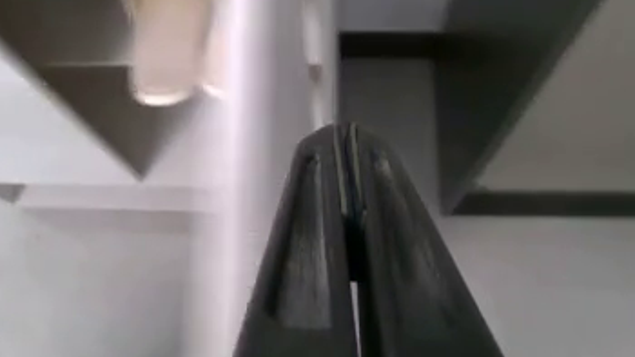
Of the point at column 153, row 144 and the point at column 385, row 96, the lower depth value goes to the point at column 153, row 144.
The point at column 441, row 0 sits 0.904 m from the camera.
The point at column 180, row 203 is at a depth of 0.901 m.
